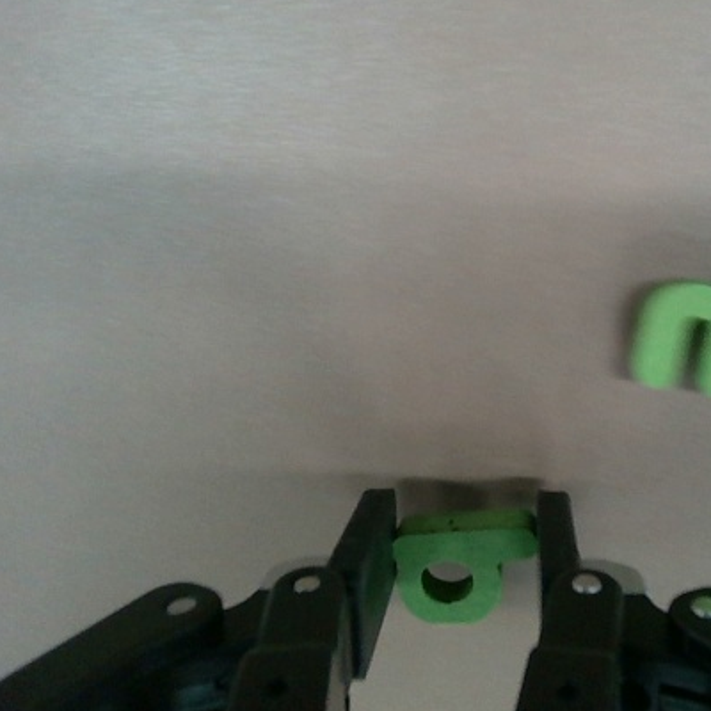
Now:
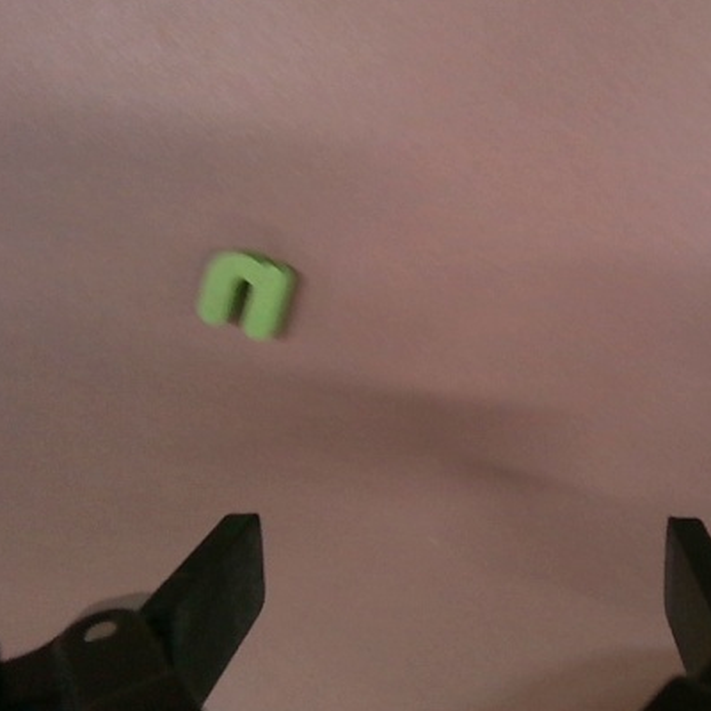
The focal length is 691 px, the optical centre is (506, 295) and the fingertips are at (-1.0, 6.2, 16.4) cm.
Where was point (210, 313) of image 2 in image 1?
[655, 373]
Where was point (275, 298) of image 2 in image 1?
out of view
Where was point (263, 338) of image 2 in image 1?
out of view
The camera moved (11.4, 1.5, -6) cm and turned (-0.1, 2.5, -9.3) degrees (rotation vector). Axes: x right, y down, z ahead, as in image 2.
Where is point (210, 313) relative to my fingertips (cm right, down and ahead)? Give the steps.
In image 1: (655, 373)
Lens distortion: small
Without the rotation = (655, 373) rotated by (0.1, -2.5, 9.3) degrees = (610, 392)
Parallax in x = 610 − 210 = 400 px
Pixels from centre = 610 − 506 = 104 px
Depth = (focal length × move right − pixels from centre × move ahead) ÷ parallax = (691 × 11.4 − 104 × (-6)) ÷ 400 = (7877.4 − (-624)) ÷ 400 = 8501.4 ÷ 400 = 21.3 cm
Right of the camera = (x − centre x) × depth ÷ focal length = (210 − 506) × 21.3 ÷ 691 = -9.1 cm
Down from the camera = (y − centre y) × depth ÷ focal length = (313 − 295) × 21.3 ÷ 691 = 0.6 cm
Offset = (right, down, depth) − fingertips = (-9.1, 0.6, 21.3) − (-1.0, 6.2, 16.4) = (-8.1, -5.6, 4.9) cm
Between the fingers? no
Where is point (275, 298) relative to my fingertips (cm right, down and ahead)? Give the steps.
In image 1: out of view, so can't triangulate
Estimated depth ≈ 20.7 cm
Right of the camera = (x − centre x) × depth ÷ focal length = (275 − 506) × 20.7 ÷ 691 = -6.9 cm
Down from the camera = (y − centre y) × depth ÷ focal length = (298 − 295) × 20.7 ÷ 691 = 0.1 cm
Offset = (right, down, depth) − fingertips = (-6.9, 0.1, 20.7) − (-1.0, 6.2, 16.4) = (-5.9, -6.1, 4.3) cm
Between the fingers? no
